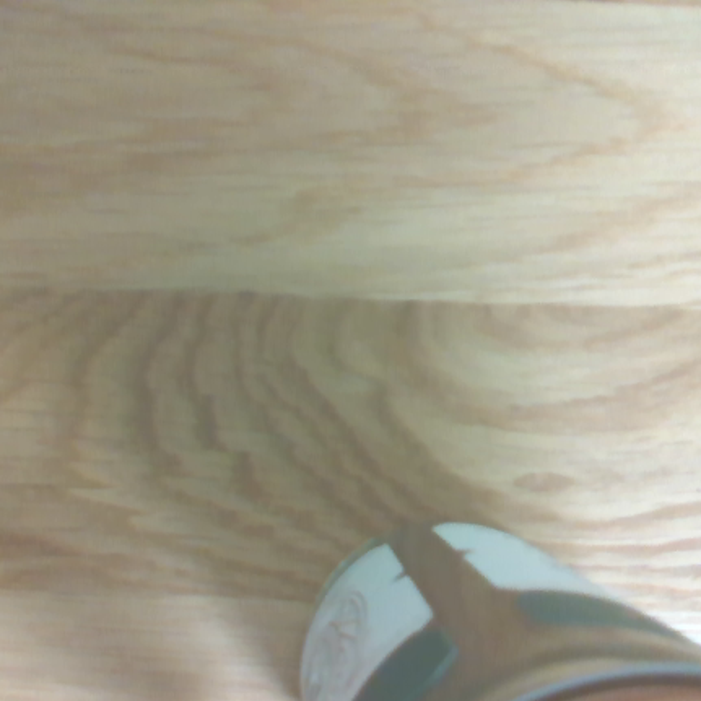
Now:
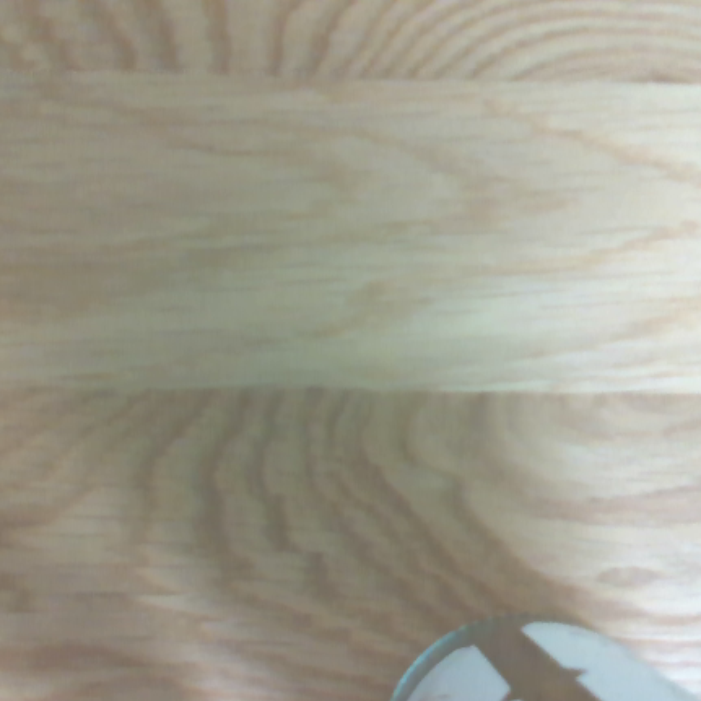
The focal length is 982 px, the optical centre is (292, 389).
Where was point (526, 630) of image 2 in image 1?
[436, 527]
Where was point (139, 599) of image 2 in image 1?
[70, 491]
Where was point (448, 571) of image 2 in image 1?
[370, 473]
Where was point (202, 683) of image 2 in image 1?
[130, 574]
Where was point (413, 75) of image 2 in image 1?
out of view
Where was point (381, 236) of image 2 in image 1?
[314, 146]
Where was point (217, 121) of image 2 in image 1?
[156, 28]
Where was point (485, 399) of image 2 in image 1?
[412, 307]
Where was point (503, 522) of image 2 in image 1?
[425, 427]
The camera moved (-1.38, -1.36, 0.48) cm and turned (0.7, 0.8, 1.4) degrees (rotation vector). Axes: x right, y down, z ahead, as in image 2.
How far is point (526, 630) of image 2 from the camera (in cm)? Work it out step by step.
Match in image 1: (436, 527)
Lens distortion: small
Corrected for the turn = (436, 527) rotated by (-0.7, -0.8, -1.4) degrees = (426, 536)
Shift in x = 426 - 526 = -100 px
Pixels from centre = 426 - 292 = 134 px
Depth = (focal length · move right - pixels from centre · move ahead) / shift = (982 · (-1.38) - 134 · 0.48) / (-100) = (-1355.16 - 64.32) / (-100) = -1419.48 / (-100) = 14.2 cm
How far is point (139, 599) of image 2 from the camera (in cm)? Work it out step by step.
Match in image 1: (70, 491)
Lens distortion: small
Corrected for the turn = (70, 491) rotated by (-0.7, -0.8, -1.4) degrees = (58, 509)
Shift in y = 509 - 599 = -90 px
Pixels from centre = 509 - 389 = 120 px
Depth = (focal length · move down - pixels from centre · move ahead) / shift = (982 · (-1.36) - 120 · 0.48) / (-90) = (-1335.52 - 57.6) / (-90) = -1393.12 / (-90) = 15.5 cm
